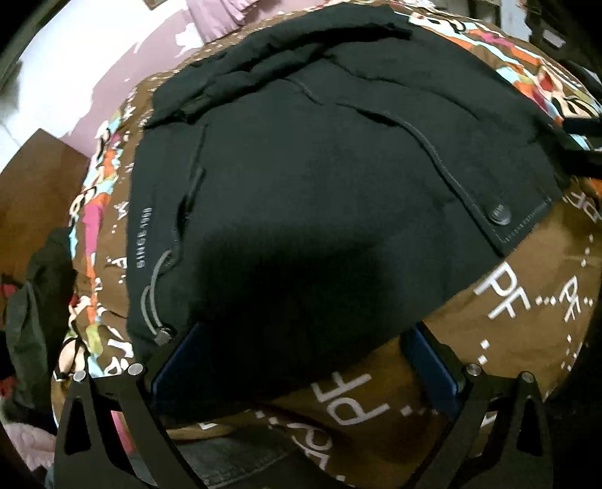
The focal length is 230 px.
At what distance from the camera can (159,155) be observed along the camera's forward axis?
0.578ft

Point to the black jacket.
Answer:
(320, 187)

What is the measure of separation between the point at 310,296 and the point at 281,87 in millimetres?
214

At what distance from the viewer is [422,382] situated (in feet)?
0.25

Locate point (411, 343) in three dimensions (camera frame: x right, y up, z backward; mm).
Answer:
(47, -39, -85)

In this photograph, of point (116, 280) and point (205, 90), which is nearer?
point (116, 280)

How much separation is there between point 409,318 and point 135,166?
278mm

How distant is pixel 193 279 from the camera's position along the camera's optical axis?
11.0 centimetres

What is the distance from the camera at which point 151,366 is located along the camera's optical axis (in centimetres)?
6.5

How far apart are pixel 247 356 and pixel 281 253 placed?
5.0 cm

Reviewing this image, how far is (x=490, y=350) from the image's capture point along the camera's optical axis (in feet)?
0.25

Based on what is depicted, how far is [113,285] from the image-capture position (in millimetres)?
192

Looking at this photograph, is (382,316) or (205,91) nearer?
(382,316)

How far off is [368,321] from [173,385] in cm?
8.1

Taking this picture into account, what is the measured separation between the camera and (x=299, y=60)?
214mm

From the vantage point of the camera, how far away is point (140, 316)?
0.12m

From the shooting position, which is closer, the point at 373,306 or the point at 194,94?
the point at 373,306

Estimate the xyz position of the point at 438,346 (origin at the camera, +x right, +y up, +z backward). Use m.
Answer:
(0.054, -0.037, -0.074)
